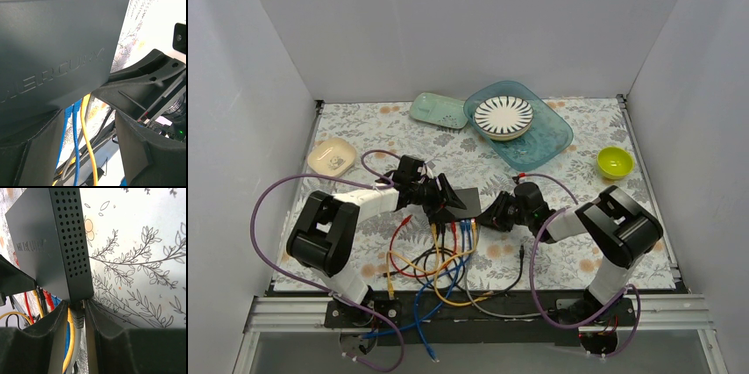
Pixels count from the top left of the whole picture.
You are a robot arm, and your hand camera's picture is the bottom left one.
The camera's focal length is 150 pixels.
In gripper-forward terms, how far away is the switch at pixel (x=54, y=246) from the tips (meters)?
0.02 meters.
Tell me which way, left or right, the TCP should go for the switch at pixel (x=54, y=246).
Left.
